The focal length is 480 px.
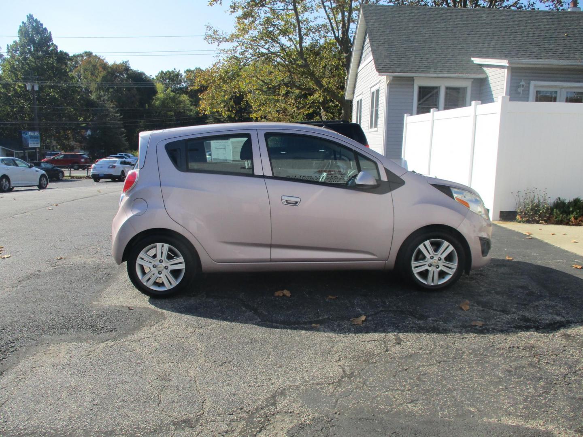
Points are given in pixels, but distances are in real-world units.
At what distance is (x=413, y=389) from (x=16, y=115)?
69211mm

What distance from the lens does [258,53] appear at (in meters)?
28.1

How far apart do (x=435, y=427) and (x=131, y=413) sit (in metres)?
1.83

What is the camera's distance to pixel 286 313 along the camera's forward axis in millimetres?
4590

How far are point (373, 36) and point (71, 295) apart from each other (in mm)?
15939

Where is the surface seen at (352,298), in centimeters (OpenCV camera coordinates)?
(64, 83, 501)

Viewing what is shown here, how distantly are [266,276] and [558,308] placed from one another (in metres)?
3.13

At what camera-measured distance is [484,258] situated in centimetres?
519

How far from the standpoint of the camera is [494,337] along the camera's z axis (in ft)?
13.3

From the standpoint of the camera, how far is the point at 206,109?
3020cm

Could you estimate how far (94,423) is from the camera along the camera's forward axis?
9.34 ft

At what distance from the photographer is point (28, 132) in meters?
50.0

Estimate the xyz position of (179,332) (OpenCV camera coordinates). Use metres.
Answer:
(-0.98, 0.99, 4.17)

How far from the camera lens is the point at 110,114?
6644 centimetres

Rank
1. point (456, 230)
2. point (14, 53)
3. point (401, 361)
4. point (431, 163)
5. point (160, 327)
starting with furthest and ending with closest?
point (14, 53), point (431, 163), point (456, 230), point (160, 327), point (401, 361)

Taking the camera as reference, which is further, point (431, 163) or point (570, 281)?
point (431, 163)

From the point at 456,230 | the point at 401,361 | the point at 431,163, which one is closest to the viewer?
the point at 401,361

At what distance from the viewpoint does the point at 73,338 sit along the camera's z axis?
4.06 meters

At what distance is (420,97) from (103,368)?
1558 cm

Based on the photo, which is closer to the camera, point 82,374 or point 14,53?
point 82,374

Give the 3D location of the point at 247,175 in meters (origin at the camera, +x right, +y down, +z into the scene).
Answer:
(-0.45, -0.44, 4.89)

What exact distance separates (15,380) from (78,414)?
2.54 feet

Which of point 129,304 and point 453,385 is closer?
point 453,385
